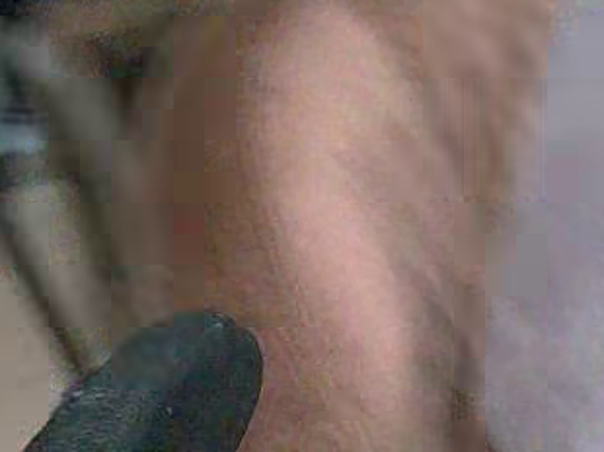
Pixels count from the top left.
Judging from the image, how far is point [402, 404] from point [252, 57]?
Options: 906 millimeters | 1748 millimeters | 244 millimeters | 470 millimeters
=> 244 millimeters
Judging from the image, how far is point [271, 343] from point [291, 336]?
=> 11 millimeters.
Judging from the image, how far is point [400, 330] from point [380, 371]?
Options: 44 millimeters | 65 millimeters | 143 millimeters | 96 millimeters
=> 44 millimeters
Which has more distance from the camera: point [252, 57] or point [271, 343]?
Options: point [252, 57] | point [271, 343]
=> point [252, 57]
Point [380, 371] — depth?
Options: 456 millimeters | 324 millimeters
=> 456 millimeters
